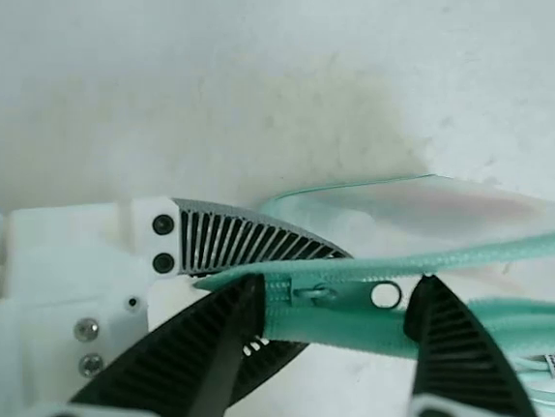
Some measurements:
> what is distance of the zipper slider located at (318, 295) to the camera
5.3 inches
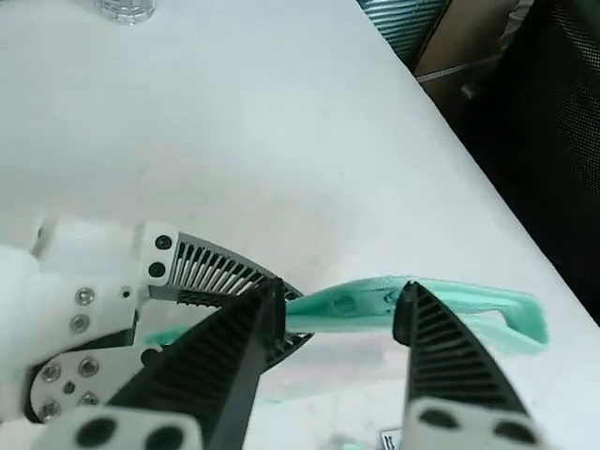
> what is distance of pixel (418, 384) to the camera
3.4 inches
